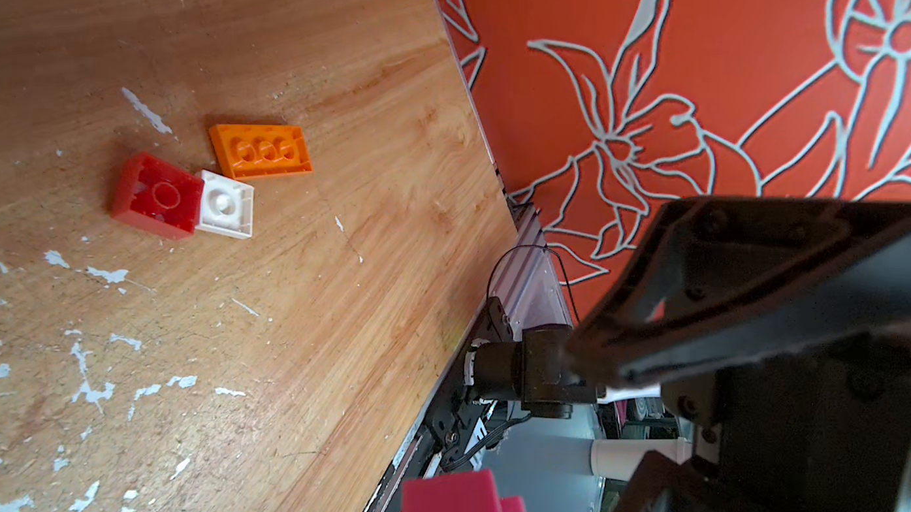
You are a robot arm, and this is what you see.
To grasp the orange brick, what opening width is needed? 3.4 centimeters.
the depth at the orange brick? 29.2 centimeters.
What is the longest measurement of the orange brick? 6.5 centimeters.
